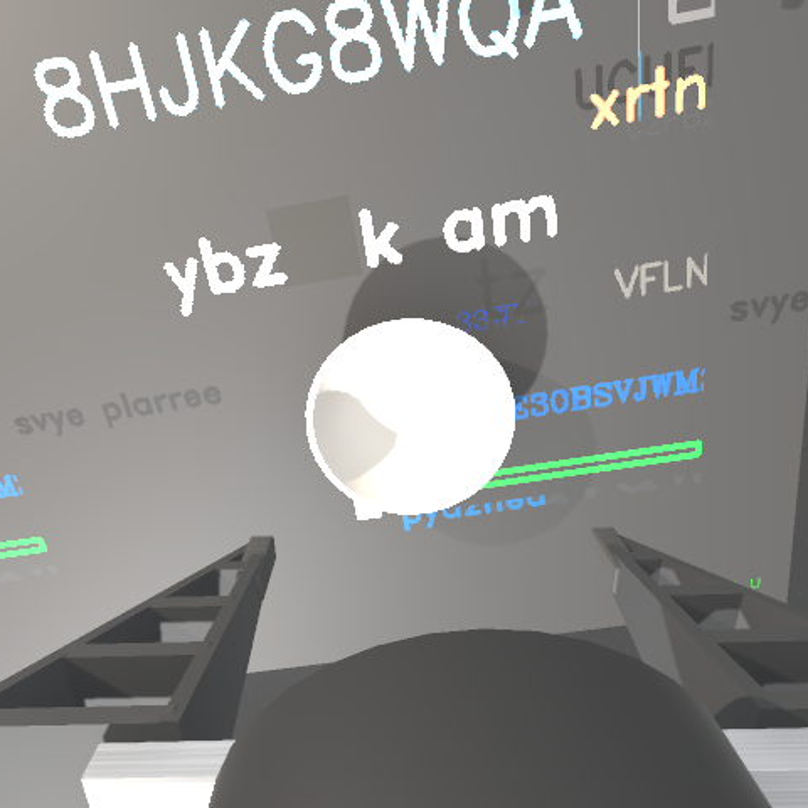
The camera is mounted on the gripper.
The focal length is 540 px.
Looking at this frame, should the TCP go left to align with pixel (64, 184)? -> yes
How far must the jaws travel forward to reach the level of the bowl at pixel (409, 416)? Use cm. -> Around 12.4 centimeters forward.
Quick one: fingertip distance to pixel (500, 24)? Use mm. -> It's 198 millimeters.
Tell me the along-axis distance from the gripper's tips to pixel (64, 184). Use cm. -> Still 13.1 centimeters.
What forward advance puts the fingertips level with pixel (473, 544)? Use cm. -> That'd be 12.6 centimeters.
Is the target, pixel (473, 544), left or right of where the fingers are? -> Easy: right.
